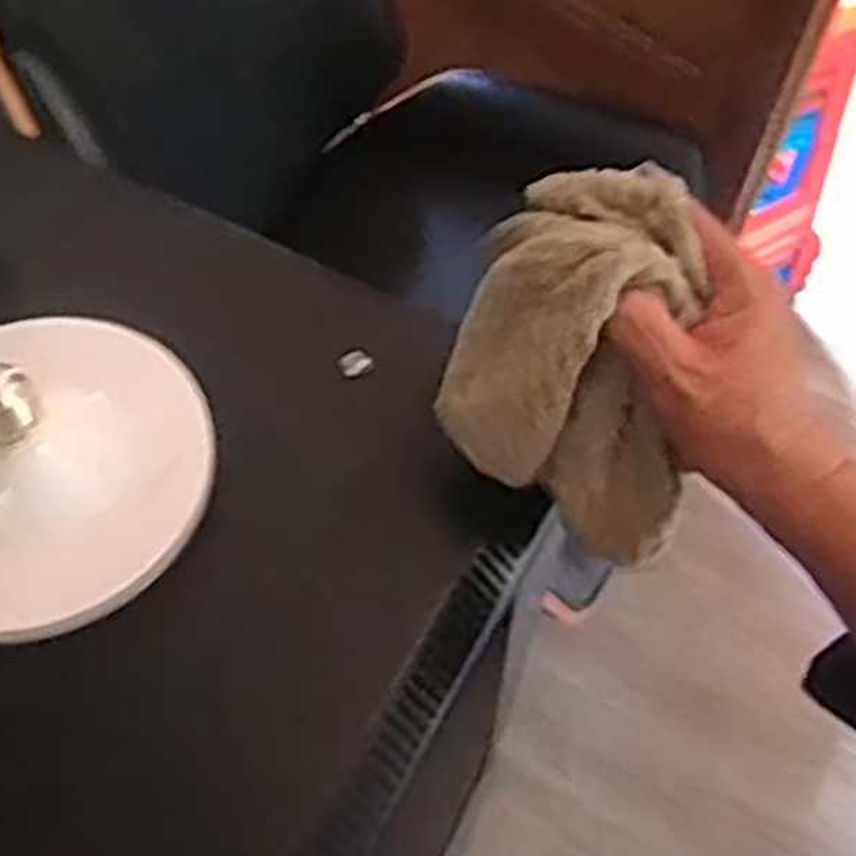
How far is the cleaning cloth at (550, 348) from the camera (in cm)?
42.0
